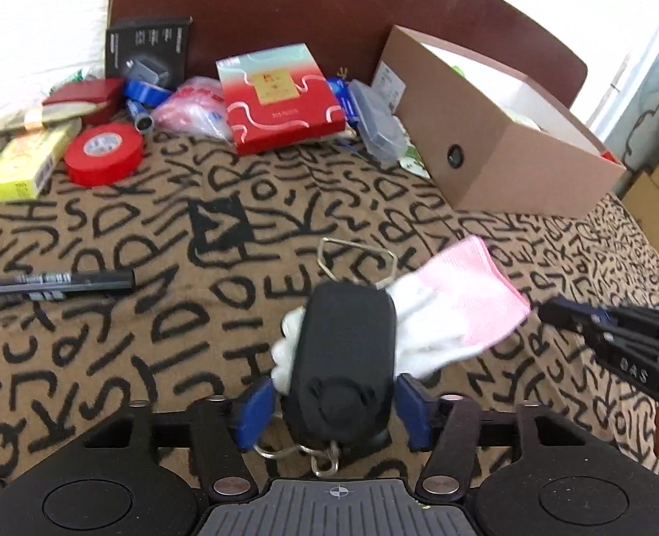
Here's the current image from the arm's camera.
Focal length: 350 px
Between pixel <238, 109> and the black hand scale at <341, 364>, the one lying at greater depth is pixel <238, 109>.
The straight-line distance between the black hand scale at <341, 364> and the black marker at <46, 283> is 7.2 in.
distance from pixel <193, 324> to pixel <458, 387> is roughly 6.7 in
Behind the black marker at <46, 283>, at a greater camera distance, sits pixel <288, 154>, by 6.5 in.
